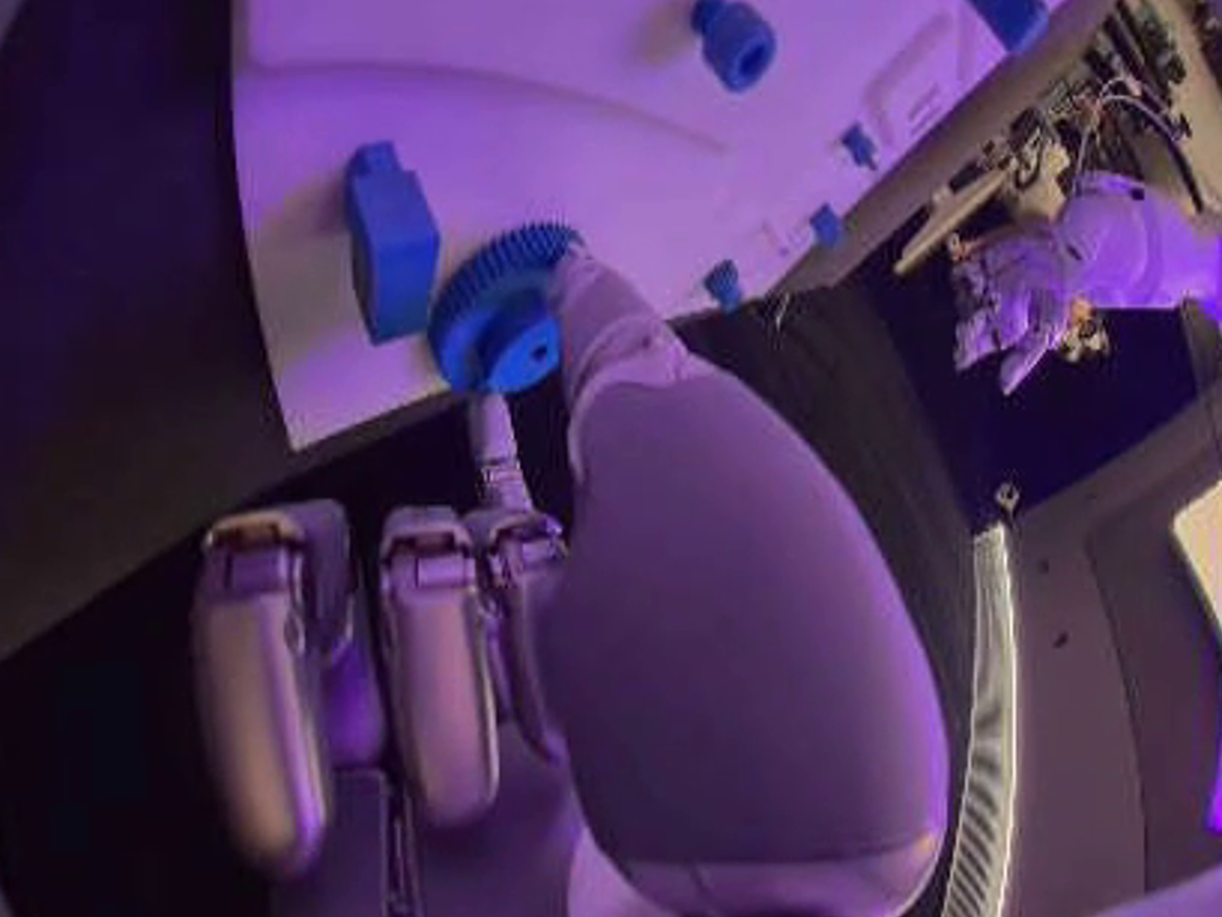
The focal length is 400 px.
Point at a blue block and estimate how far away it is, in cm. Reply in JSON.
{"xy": [392, 240], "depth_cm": 5.7}
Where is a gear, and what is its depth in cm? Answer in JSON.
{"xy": [500, 303], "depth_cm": 11.5}
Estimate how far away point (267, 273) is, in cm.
6.5
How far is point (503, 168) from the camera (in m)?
0.09
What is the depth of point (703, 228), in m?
0.18
